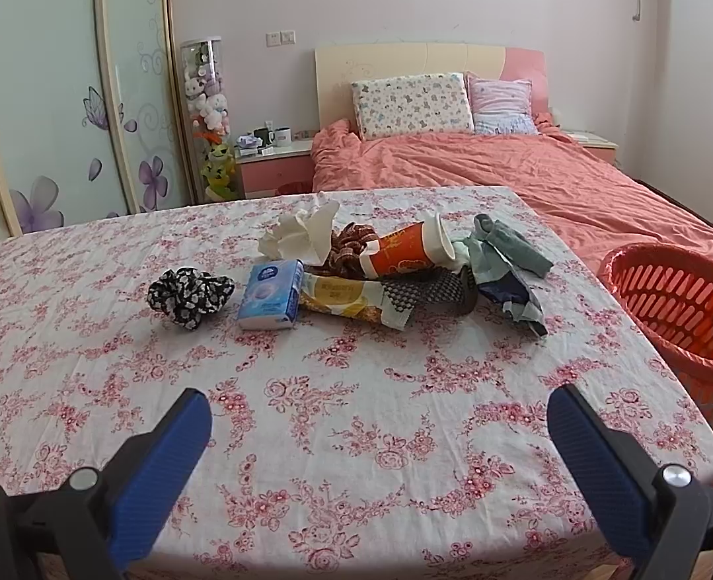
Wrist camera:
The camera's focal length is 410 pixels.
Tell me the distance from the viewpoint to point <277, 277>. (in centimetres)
38.6 cm

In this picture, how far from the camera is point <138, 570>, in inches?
7.8 in

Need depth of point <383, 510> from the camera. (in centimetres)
21.7 cm

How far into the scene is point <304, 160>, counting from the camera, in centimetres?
207.8 cm

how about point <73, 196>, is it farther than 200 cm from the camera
nope

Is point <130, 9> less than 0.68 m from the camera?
nope

